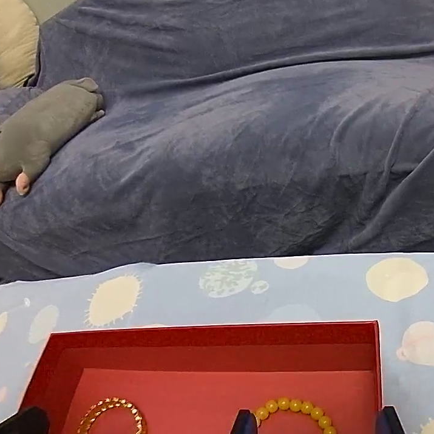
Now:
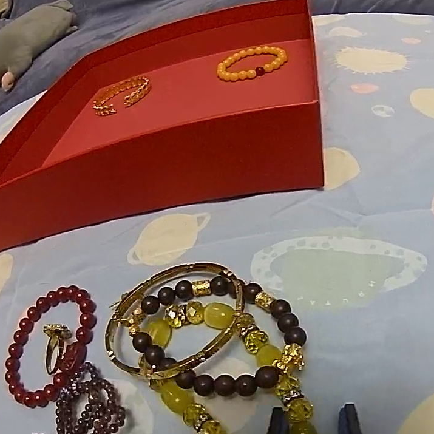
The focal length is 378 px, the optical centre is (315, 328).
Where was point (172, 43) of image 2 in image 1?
[166, 351]
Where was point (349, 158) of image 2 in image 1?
out of view
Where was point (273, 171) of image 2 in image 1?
out of view
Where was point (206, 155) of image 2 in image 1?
out of view
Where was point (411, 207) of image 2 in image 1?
out of view
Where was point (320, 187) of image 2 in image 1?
out of view
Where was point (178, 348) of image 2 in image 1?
out of view
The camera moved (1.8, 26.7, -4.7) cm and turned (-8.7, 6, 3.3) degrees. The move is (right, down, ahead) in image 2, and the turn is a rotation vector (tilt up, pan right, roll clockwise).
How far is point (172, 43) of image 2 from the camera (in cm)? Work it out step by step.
In image 1: (166, 351)
Lens distortion: too large to triangulate
Depth ≈ 27.2 cm
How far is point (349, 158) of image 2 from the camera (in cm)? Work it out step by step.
In image 1: out of view, so can't triangulate
Depth ≈ 18.9 cm
